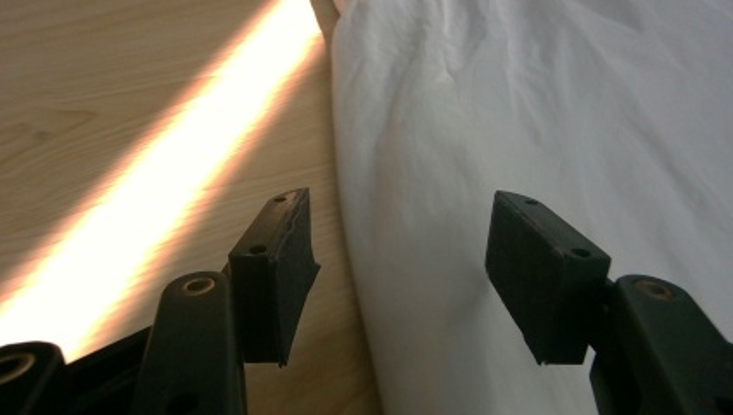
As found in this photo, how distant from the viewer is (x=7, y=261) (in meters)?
0.134

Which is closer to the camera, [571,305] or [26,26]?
[571,305]

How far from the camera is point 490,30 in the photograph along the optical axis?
21.1 cm

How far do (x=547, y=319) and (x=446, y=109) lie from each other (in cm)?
12.3

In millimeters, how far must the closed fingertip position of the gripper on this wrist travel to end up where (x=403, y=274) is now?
31

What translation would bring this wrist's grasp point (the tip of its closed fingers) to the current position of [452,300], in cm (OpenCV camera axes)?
(2.0, 2.4, 1.5)

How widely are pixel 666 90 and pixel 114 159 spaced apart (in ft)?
0.916

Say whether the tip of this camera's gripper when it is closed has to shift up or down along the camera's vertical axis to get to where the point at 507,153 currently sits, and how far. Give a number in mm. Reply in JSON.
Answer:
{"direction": "up", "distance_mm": 33}

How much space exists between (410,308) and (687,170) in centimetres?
15.5

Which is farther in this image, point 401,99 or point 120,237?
point 401,99

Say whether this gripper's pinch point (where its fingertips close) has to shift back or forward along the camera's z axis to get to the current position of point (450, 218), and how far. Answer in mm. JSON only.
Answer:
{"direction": "forward", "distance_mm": 35}

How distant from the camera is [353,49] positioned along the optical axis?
193 mm

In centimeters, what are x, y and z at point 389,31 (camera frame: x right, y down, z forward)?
(1.2, -9.5, 20.2)

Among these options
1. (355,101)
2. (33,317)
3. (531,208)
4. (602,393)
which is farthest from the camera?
(355,101)

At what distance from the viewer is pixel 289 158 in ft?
0.542

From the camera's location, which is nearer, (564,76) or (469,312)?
(469,312)

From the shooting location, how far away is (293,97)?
7.15 inches

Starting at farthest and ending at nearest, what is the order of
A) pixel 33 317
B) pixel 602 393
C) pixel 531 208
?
pixel 33 317 → pixel 531 208 → pixel 602 393

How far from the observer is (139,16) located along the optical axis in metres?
0.199

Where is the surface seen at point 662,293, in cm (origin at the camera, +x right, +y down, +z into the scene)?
(5.3, 1.5, 6.7)

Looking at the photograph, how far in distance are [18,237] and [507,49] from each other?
0.787ft

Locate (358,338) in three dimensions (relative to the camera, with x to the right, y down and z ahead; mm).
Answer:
(-3, 46, 134)

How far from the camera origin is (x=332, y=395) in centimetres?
12.4

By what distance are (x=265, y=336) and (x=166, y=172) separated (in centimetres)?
11.2

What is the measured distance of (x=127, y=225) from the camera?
144mm

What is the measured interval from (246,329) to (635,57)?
10.03 inches

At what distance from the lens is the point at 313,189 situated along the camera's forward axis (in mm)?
159
